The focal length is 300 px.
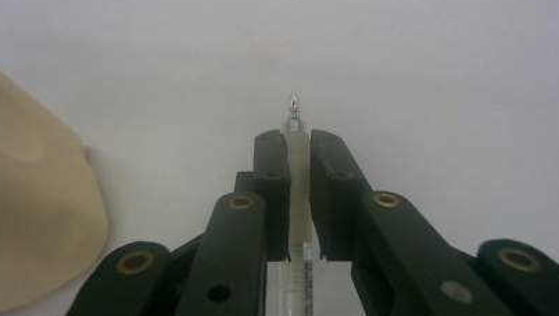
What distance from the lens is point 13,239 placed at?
3.56 inches

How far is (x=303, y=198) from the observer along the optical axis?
0.098 meters

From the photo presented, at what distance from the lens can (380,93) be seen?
0.580 feet

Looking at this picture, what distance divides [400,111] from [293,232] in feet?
0.371

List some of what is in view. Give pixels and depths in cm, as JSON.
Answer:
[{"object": "pen", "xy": [297, 164], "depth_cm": 10.3}]

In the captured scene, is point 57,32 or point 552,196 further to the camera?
point 57,32

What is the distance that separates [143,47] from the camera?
0.195 meters

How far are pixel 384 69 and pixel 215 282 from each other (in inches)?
6.67

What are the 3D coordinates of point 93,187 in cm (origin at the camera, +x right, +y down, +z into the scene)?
(-8.7, 1.4, 13.9)

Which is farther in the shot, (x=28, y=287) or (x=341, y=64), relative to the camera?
(x=341, y=64)

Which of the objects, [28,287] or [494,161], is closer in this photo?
[28,287]

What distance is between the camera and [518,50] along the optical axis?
0.189 metres

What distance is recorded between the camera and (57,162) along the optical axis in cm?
11.8

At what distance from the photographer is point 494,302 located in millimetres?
47

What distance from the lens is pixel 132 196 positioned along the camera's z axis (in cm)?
15.3

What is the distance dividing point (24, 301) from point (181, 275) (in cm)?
10.3

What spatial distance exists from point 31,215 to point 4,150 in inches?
0.85

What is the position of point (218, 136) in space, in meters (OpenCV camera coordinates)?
(-0.034, -0.012, 0.167)
